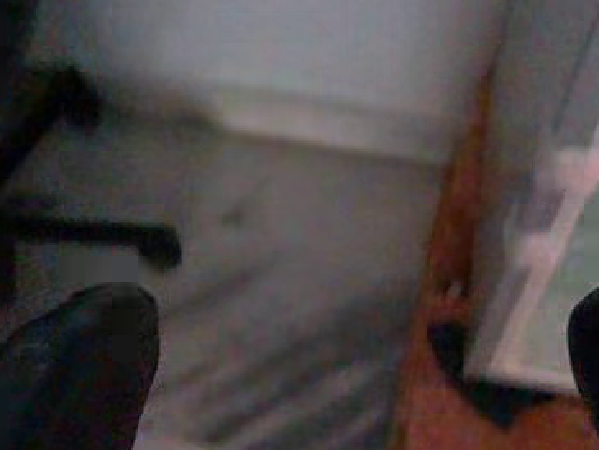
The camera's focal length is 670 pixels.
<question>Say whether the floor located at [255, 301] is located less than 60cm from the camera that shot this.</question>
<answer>no</answer>
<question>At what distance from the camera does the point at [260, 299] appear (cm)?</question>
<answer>85.6cm</answer>
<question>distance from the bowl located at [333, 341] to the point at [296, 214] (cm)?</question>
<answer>not found</answer>
